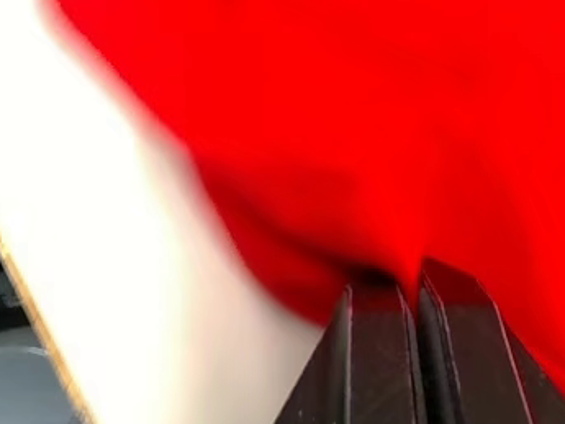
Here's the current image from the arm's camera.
Tell me how far it is between point (174, 341) and point (128, 244). Measure in cm.
The real-world distance between point (174, 341) and point (128, 244) is approximately 2.4 cm.
Farther one, point (235, 280) or point (13, 159)?
Of point (235, 280) and point (13, 159), the one with the larger depth is point (13, 159).
distance from camera to point (128, 244) in cm?
Measured from the camera, point (128, 244) is 12.8 cm away.
How far from the camera would you say point (436, 292) is in cm?
The depth of point (436, 292) is 7.6 cm.
I want to know how far point (59, 323) is from the camera. Measure in cm.
Relative to the camera, point (59, 323) sits at a depth of 12.3 cm.
Out of point (174, 341) and point (41, 120), which is closer in?
In the comparison between point (174, 341) and point (41, 120), the closer to the camera is point (174, 341).
If you measured straight from point (436, 292) to point (235, 280) with a ruler, what would you get in cm?
Point (436, 292) and point (235, 280) sit about 4.5 cm from each other.
